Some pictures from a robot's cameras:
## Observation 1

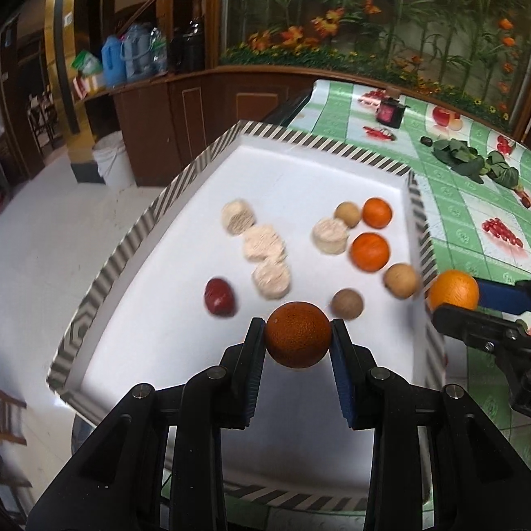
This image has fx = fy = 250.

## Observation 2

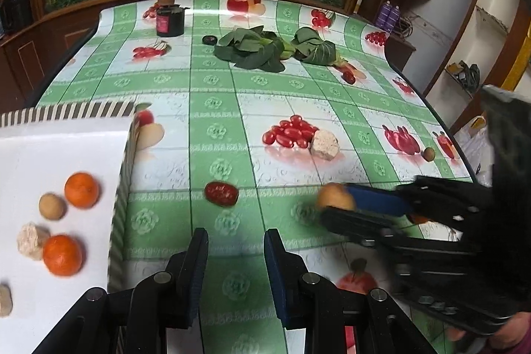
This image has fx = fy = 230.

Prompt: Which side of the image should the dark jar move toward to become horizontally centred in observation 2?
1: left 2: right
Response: 2

